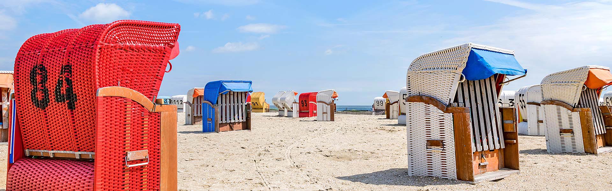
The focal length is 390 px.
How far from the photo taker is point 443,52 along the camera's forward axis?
5.91m

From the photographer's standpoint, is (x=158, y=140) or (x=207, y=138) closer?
(x=158, y=140)

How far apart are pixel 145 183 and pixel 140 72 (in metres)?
1.07

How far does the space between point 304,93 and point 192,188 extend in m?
21.3

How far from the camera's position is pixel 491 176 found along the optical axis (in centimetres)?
593

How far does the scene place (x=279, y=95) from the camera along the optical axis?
2931 cm

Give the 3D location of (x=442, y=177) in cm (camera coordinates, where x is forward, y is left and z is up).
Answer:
(597, -208, -125)

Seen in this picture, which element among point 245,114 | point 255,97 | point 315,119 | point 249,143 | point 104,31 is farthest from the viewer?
point 255,97

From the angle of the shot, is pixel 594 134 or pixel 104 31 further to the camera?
pixel 594 134

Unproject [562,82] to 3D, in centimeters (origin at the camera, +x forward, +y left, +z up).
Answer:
(902, -589, 30)

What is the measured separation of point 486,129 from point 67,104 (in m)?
5.74

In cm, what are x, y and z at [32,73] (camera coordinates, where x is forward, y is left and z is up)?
(384, 267, 22)

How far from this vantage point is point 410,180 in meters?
6.06

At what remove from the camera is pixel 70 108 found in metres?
3.71

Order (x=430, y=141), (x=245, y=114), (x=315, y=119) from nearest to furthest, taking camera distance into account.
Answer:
(x=430, y=141)
(x=245, y=114)
(x=315, y=119)

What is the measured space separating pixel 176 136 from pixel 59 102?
44.0 inches

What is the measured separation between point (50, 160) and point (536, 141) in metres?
12.1

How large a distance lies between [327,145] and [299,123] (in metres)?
9.34

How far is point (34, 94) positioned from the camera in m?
3.85

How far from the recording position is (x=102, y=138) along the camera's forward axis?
345 cm

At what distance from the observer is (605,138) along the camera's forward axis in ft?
32.1

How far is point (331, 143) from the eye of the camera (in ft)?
36.9
